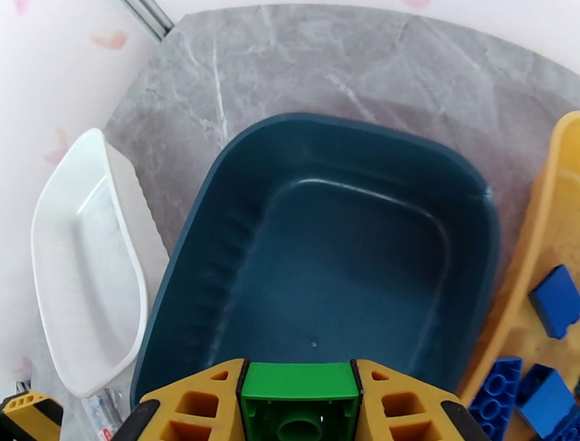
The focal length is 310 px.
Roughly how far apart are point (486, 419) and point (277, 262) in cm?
17.8

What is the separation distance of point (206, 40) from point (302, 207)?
28.1cm

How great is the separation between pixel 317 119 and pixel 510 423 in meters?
0.238

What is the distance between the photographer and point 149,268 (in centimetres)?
18.6

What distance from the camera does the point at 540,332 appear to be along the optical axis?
0.463ft

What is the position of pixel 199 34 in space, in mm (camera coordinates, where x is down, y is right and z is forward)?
(-258, -134, 342)

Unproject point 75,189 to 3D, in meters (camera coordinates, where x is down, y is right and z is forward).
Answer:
(-0.039, -0.264, 0.288)

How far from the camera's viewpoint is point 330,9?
0.920 feet

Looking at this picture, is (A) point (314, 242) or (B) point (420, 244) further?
(A) point (314, 242)

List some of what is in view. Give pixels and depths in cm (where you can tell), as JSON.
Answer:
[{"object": "white tray", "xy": [87, 290], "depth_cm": 27.0}, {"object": "dark teal tray", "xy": [347, 240], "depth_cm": 20.1}, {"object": "yellow tray", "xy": [558, 217]}]

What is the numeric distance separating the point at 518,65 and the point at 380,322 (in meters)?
0.265

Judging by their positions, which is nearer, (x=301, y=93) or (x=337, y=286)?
(x=337, y=286)

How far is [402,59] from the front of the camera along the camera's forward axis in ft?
0.768

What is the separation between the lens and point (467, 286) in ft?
0.436

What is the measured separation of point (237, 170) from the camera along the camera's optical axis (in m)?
0.187

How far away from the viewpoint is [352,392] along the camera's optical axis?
0.222 feet

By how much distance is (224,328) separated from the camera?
0.210 metres

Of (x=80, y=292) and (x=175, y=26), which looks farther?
(x=175, y=26)
